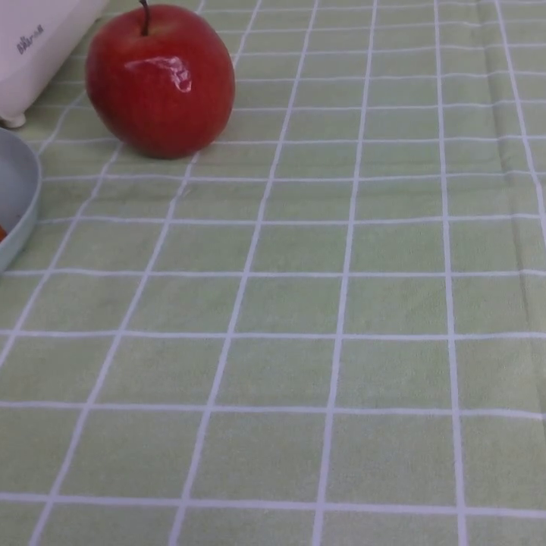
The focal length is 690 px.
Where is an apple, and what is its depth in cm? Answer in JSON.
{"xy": [159, 73], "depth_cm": 35.8}
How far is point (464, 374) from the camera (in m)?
0.277
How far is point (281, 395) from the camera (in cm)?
27.5
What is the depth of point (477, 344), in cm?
28.8
